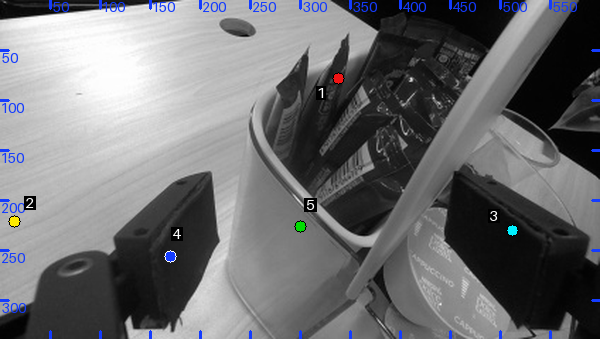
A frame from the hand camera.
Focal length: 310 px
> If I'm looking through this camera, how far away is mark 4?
approx. 6.8 cm
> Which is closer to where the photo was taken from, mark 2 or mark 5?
mark 5
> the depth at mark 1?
approx. 12.3 cm
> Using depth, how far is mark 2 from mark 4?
approx. 19.8 cm
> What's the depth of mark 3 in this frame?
approx. 6.1 cm
